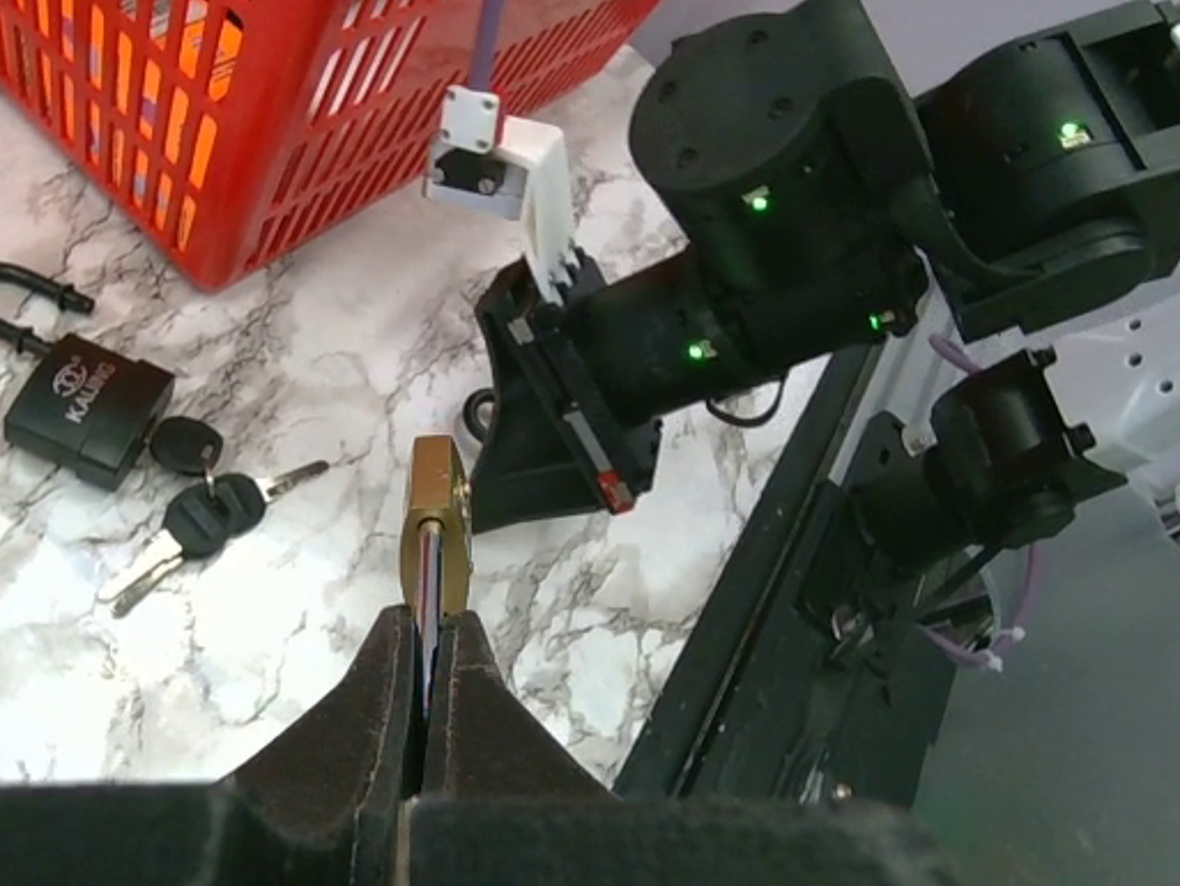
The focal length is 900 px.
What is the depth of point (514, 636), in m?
0.428
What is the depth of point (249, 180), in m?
0.350
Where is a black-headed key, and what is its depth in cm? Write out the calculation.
Position in the image: (182, 443)
Edge pixels: (150, 437), (219, 455)
Span in pixels = sqrt((219 - 150)**2 + (455 - 437)**2) = 71 px
Real span ~ 2.9 cm
Distance = focal length * real span / span in pixels = 900 * 2.9 / 71 = 36.8 cm
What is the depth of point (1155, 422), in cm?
42.0
